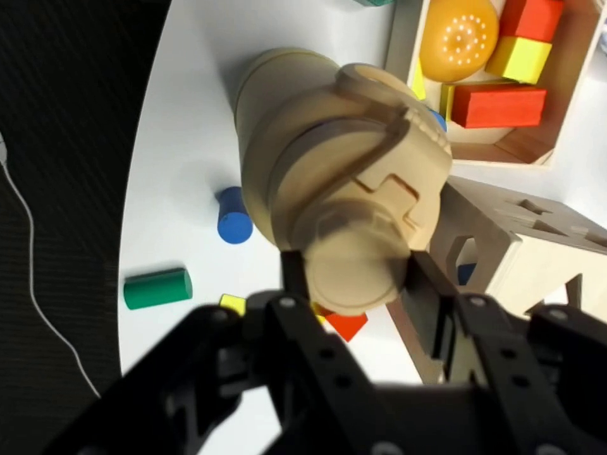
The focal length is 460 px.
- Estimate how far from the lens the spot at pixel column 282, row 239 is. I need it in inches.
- 7.4 in
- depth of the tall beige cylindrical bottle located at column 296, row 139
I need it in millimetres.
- 192 mm
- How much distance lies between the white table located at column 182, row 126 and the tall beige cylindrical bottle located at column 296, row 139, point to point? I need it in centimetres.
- 23.9 cm
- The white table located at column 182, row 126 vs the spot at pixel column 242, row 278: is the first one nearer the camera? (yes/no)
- Yes
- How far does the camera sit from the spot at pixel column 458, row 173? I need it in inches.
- 17.9 in
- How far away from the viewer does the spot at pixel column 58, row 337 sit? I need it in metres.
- 1.376 m
